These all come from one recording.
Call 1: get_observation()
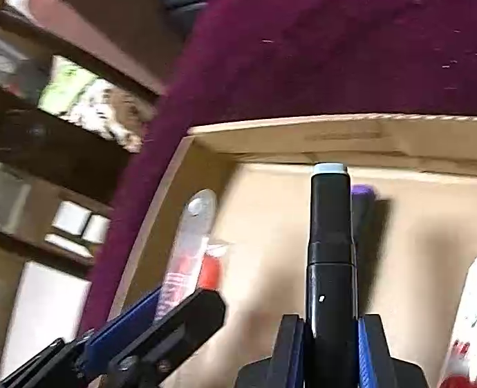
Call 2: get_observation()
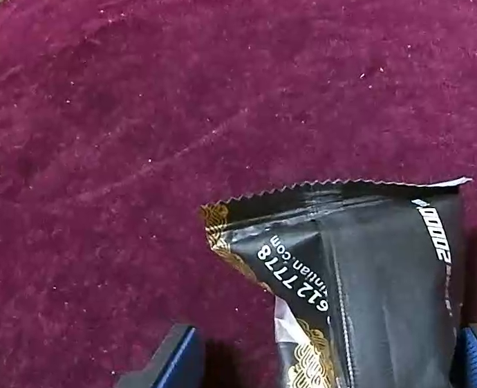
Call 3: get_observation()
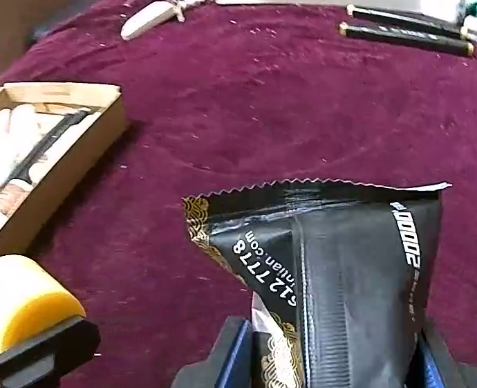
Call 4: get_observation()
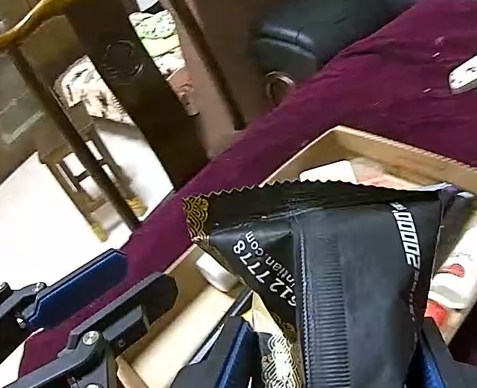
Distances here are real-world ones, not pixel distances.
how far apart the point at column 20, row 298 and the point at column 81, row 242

approx. 1.700 metres

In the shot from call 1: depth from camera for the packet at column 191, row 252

approx. 0.182 metres

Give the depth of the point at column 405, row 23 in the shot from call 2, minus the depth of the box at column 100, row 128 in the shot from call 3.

-0.135 metres

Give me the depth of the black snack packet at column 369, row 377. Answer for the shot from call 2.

approx. 0.080 metres

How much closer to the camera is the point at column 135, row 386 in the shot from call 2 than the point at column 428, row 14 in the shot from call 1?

0.127 metres

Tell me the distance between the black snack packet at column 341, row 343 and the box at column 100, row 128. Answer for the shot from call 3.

approx. 0.305 metres

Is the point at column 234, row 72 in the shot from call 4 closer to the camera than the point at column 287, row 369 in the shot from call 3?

no

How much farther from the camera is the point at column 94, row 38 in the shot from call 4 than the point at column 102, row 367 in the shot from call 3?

0.523 metres

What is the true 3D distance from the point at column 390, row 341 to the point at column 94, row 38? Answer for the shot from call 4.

approx. 0.800 metres

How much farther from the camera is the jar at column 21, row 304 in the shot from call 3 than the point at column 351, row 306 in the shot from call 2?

0.034 metres

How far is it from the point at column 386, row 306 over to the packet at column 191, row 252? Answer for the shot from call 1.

approx. 0.085 metres

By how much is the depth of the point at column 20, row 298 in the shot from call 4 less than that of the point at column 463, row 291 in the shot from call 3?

0.029 metres

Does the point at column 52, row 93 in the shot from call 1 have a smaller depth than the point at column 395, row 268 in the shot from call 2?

no

